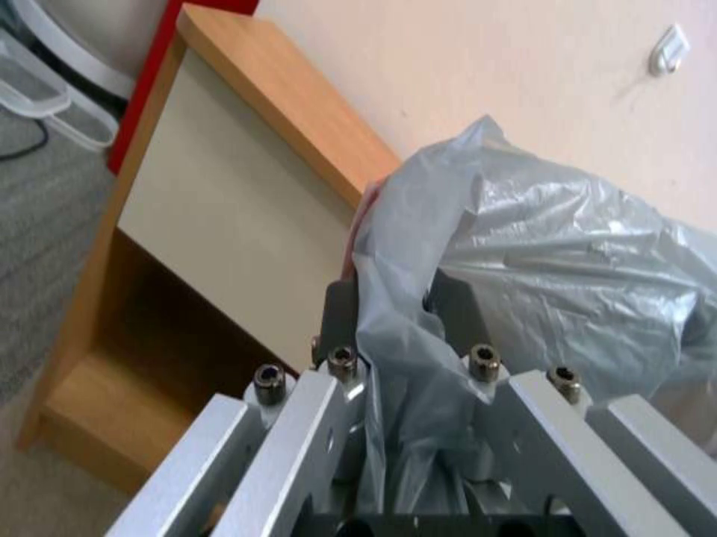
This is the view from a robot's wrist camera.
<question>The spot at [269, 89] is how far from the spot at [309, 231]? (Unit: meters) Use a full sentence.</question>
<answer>The Euclidean distance from the spot at [309, 231] to the spot at [269, 89] measures 0.095 m.</answer>
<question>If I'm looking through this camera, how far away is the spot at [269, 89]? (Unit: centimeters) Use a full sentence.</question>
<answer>Along the camera's viewing axis, the spot at [269, 89] is 29.1 cm out.</answer>
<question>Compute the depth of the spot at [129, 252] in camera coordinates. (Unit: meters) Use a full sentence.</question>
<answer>Looking through the camera, the spot at [129, 252] is about 0.416 m away.</answer>
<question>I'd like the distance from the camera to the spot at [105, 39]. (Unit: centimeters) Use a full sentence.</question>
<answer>From where the picture was taken, the spot at [105, 39] is about 82.0 cm away.</answer>
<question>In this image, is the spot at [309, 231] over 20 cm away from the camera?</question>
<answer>yes</answer>
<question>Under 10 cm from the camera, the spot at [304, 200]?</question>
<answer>no</answer>
